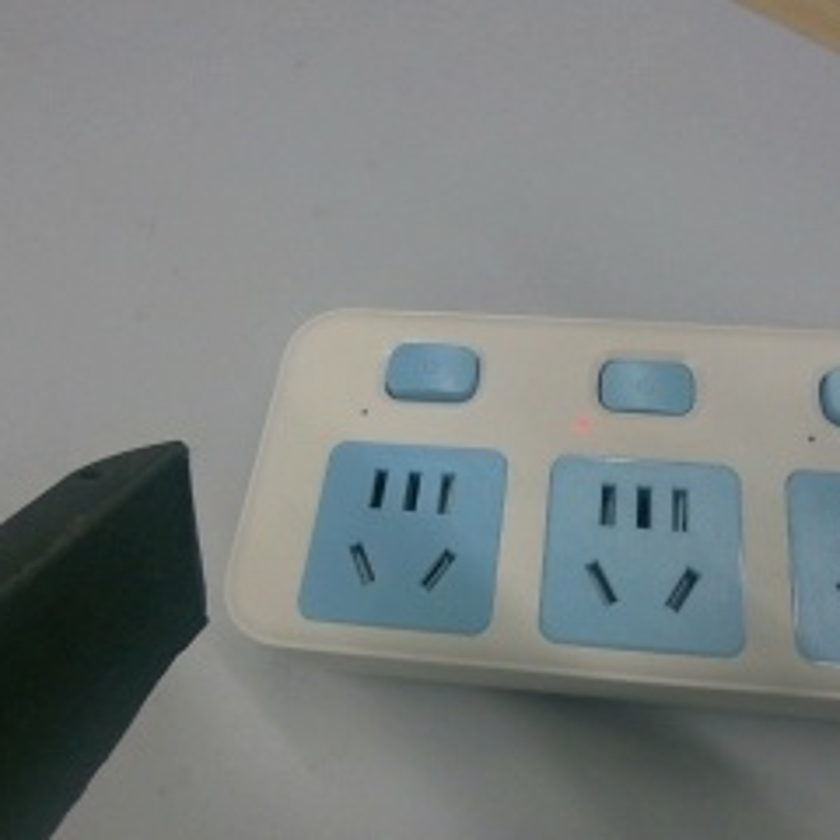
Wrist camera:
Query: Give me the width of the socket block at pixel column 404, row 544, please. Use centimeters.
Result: I'd put it at 3.3 cm.
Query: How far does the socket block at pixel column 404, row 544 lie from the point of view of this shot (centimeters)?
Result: It's roughly 13.5 cm from the lens.
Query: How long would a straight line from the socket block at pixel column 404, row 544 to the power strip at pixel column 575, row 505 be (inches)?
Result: The distance is about 1.2 in.
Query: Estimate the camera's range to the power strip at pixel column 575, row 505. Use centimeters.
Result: Roughly 13.6 cm from the viewpoint.
